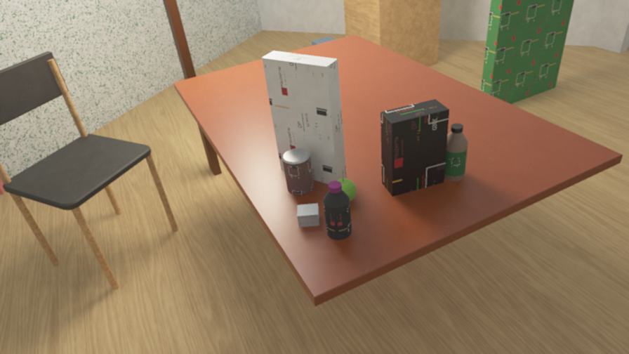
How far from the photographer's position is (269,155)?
140.8cm

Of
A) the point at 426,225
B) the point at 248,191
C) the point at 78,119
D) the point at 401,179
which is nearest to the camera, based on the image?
the point at 426,225

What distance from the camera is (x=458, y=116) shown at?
1.487m

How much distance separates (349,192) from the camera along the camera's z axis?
44.83 inches

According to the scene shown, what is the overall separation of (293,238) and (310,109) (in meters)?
0.325

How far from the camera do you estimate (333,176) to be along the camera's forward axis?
122.1 centimetres

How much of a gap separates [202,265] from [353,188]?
1050 mm

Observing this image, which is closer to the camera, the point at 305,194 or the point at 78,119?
the point at 305,194

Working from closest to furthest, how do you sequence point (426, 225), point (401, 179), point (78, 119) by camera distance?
point (426, 225)
point (401, 179)
point (78, 119)

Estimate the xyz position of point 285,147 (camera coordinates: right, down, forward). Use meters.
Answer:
(-0.082, -0.082, 1.266)

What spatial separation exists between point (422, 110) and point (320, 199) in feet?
1.136

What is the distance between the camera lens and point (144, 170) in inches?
104.17

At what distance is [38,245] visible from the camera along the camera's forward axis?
217.1 centimetres

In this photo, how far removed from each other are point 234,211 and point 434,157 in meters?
1.312

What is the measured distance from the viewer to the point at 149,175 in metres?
2.595

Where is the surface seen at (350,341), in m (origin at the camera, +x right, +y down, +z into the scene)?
(0.125, 0.571, 1.561)

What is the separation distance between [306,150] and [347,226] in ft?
0.845

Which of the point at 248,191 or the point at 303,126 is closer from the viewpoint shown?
the point at 303,126

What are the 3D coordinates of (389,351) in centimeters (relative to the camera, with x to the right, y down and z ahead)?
(25.4, 58.7, 151.5)

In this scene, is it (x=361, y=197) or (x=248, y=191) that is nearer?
(x=361, y=197)

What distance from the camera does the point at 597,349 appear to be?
4.743 feet

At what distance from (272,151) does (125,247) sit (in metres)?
1.082

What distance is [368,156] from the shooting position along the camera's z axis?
134.3 cm
